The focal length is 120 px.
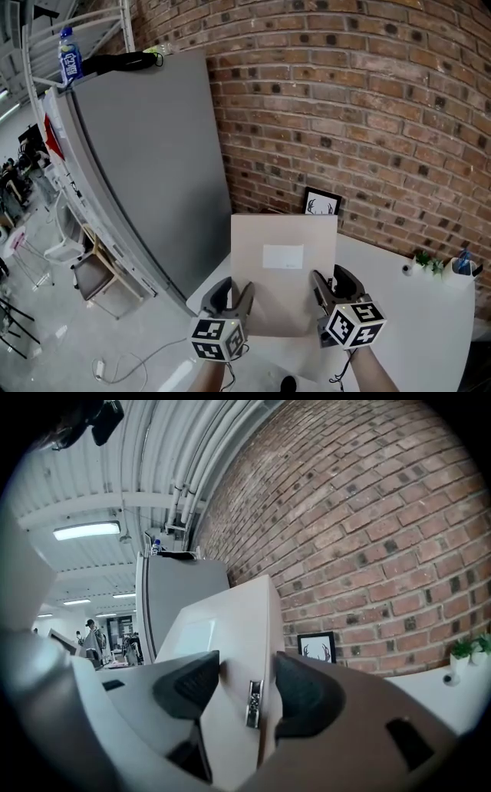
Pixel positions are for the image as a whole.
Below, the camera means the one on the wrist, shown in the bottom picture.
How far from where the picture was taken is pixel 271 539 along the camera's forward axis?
1.817 feet

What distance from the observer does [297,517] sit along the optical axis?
16.74 inches

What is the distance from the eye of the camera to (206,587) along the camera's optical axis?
26.98 inches

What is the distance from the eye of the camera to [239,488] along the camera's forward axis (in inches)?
28.21

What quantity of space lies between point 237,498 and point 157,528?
181.4 centimetres

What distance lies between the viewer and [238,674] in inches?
3.73

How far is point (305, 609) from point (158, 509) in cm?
240.7

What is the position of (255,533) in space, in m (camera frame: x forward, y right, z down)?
(0.647, 0.049, -0.379)

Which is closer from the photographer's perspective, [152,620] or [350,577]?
[350,577]

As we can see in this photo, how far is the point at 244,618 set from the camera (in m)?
0.128

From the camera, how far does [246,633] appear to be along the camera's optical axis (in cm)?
11.5

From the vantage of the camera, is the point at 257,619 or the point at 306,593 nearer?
the point at 257,619

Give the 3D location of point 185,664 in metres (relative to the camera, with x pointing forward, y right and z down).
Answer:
(0.064, -0.040, 0.045)

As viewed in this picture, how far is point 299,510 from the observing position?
412 millimetres

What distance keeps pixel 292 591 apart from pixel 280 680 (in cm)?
45.4

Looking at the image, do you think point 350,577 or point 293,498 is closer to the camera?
point 350,577

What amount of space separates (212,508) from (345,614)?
155.2cm
